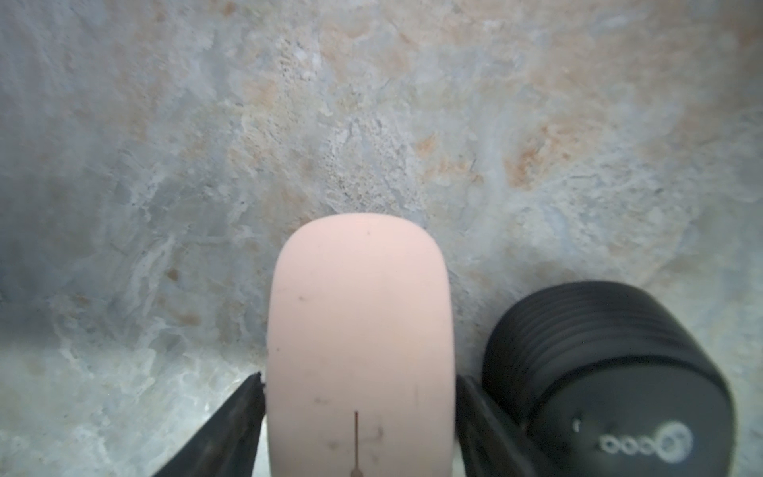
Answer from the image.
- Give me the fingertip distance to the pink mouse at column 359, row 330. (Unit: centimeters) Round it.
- 3 centimeters
